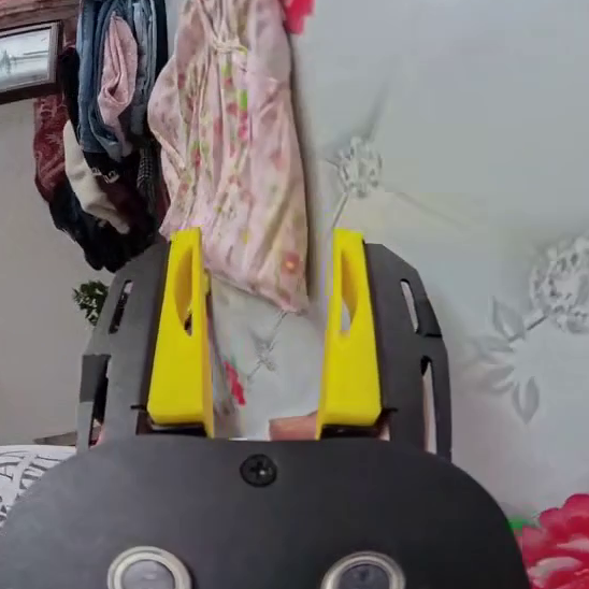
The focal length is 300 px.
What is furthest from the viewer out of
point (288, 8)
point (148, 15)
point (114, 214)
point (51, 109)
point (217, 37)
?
point (51, 109)

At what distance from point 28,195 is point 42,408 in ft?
4.608

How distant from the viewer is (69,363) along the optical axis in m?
1.576

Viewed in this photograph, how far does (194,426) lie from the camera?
64mm

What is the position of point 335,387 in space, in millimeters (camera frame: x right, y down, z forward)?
(10, 22, 71)

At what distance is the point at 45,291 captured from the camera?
1467 millimetres

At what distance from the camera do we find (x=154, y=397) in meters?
0.064

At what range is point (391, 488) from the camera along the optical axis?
0.050 meters

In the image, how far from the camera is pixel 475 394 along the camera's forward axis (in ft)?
0.379

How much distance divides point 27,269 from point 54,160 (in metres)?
0.735

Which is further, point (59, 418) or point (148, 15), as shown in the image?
point (59, 418)

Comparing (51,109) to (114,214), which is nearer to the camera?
(114,214)

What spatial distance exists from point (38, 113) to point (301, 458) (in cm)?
201.7

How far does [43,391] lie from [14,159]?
5.005 feet

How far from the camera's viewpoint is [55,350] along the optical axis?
4.992 feet

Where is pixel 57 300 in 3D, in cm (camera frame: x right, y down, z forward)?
(-146.1, 9.8, 151.5)

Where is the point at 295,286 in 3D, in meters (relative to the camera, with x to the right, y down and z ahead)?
(0.000, -0.005, 0.194)

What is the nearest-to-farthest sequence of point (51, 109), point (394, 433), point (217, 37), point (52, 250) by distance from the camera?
1. point (394, 433)
2. point (217, 37)
3. point (51, 109)
4. point (52, 250)

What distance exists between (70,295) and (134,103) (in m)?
1.692

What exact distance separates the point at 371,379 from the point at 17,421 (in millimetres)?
2371

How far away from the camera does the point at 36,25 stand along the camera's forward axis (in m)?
0.726

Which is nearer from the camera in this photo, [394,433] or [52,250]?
[394,433]

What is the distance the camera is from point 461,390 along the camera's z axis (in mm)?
121
